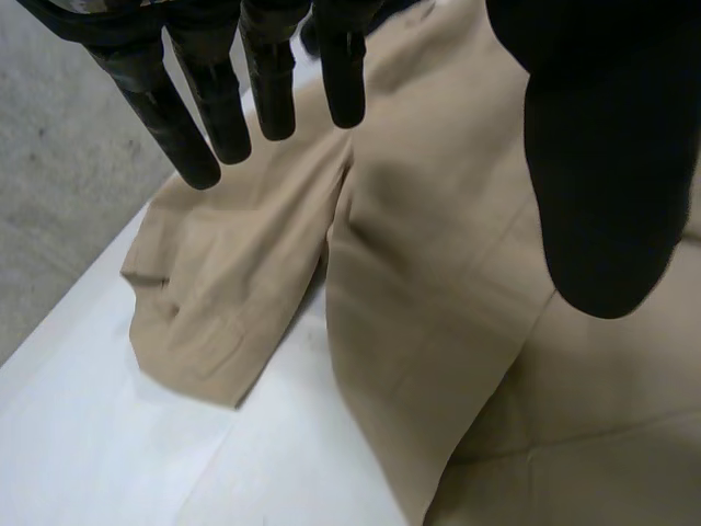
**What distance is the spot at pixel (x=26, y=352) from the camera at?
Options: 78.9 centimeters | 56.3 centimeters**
56.3 centimeters

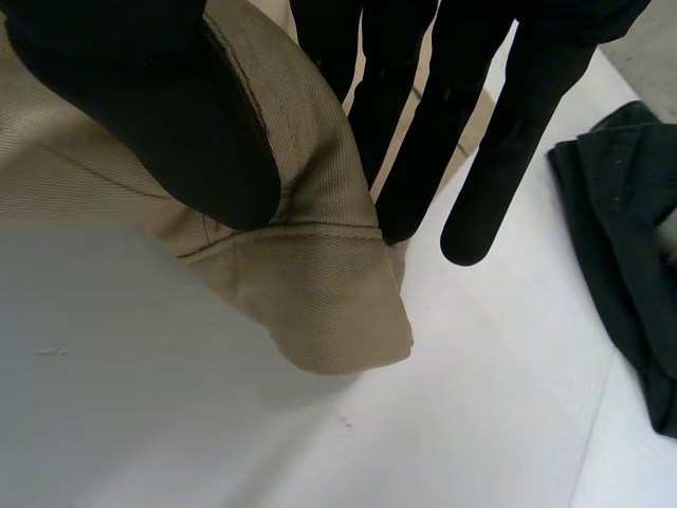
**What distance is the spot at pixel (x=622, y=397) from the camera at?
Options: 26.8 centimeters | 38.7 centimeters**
26.8 centimeters

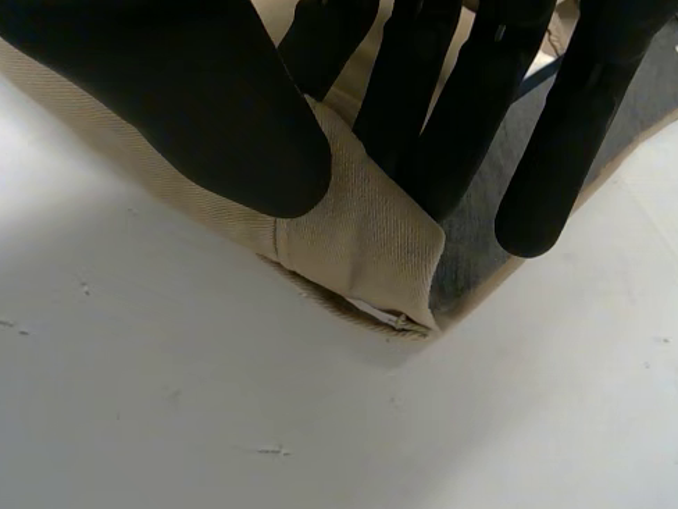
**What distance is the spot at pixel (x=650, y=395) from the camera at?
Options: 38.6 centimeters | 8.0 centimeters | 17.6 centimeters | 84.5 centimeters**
17.6 centimeters

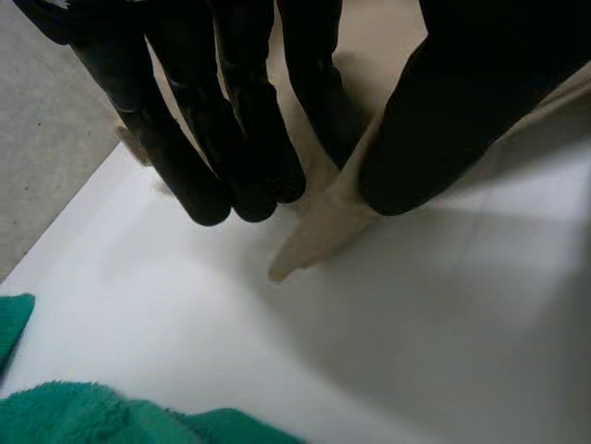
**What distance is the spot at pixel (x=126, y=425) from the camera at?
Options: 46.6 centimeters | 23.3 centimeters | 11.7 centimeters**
11.7 centimeters

